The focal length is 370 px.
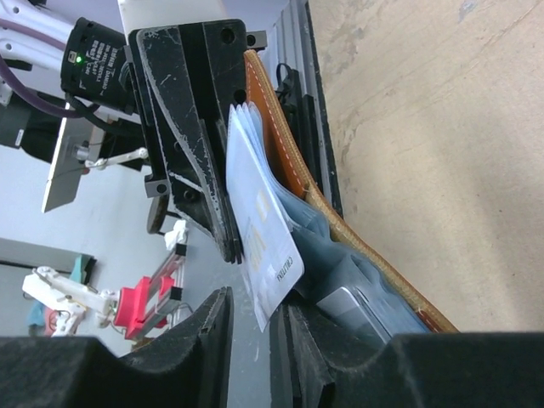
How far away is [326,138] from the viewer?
0.446 m

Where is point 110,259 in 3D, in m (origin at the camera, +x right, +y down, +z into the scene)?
(-1.231, 0.423, 2.752)

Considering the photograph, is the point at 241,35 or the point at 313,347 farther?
the point at 241,35

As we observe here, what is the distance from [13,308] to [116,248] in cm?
77.8

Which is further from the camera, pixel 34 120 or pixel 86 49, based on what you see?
pixel 34 120

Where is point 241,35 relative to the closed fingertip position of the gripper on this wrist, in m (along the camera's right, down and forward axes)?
(-0.009, -0.127, 0.049)

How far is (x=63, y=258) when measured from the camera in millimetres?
2660

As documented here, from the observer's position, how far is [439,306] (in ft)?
0.838

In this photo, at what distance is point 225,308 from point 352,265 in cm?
4.1

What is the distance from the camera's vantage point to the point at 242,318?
508 millimetres

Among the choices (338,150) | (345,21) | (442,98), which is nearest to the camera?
(442,98)

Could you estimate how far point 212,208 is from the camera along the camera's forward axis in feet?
0.542

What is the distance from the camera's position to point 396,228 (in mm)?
310

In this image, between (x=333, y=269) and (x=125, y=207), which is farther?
(x=125, y=207)

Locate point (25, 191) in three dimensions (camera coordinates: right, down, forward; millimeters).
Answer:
(-1832, -92, 2658)

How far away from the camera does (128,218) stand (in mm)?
2930

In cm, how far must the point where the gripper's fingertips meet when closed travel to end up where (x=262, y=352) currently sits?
32.5

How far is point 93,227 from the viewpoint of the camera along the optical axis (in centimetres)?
279.5

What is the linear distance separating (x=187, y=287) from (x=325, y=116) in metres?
0.515

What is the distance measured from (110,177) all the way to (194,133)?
3111 mm

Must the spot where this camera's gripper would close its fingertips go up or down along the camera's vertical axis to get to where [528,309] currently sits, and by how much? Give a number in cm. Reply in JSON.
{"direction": "down", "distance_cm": 2.1}

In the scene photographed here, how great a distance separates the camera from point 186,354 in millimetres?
67

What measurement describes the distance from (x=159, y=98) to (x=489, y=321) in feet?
0.747

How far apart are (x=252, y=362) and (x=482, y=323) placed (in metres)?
0.302

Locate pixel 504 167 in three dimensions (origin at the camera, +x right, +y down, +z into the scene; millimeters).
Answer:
(148, -23, 238)

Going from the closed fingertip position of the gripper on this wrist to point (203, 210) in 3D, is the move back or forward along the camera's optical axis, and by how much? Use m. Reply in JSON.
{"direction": "forward", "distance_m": 0.063}

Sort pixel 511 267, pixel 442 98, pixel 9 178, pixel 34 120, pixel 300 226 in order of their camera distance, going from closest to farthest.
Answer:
pixel 300 226 < pixel 511 267 < pixel 442 98 < pixel 34 120 < pixel 9 178
